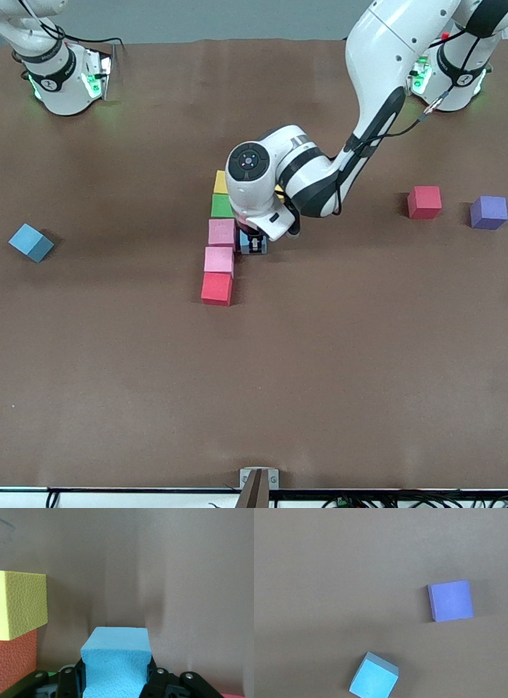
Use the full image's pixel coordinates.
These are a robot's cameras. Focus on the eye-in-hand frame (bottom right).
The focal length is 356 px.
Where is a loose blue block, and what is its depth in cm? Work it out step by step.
Pixel: (374, 680)
Endpoints: (357, 670), (392, 689)
Size in the image = sqrt((392 - 357)^2 + (689 - 670)^2) = 40 px
Physical size: about 6.4 cm
Distance = focal length * physical size / size in the image = 356 * 6.4 / 40 = 57.0 cm
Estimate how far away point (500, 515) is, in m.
0.615
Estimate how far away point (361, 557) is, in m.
0.624
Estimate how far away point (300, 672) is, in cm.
62.9
